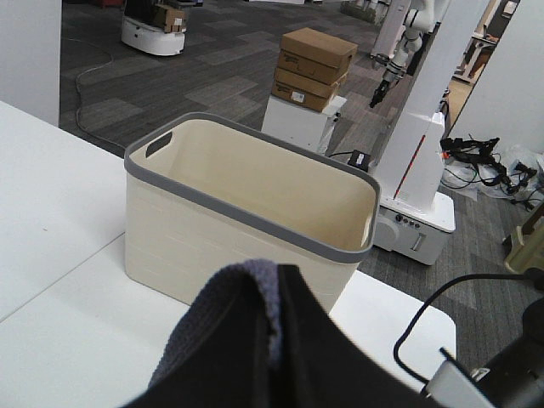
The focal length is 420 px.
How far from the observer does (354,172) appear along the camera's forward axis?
721mm

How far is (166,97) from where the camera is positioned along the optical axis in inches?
130.75

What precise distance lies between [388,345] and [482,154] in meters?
3.510

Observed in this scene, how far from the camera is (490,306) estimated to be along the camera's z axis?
2138 millimetres

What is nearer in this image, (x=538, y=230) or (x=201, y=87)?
(x=538, y=230)

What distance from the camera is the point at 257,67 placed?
4582 millimetres

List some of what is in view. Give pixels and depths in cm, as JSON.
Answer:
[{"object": "beige basket", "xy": [239, 230], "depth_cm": 54.6}]

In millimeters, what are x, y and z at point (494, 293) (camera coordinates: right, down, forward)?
(1183, 572, 2238)

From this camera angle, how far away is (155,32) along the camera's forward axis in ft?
12.827

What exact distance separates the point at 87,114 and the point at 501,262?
2.751 meters

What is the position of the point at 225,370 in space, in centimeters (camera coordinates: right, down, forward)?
(-0.7, 3.0, 6.9)

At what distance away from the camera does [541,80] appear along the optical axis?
3396 millimetres

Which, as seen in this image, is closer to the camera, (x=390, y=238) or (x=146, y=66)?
(x=390, y=238)

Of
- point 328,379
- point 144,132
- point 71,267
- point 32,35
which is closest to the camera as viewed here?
point 328,379

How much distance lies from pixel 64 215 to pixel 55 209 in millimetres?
22

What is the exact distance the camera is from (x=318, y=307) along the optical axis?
0.306ft

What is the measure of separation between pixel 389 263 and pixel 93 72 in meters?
2.667

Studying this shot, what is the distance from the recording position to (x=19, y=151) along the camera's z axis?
2.893 feet
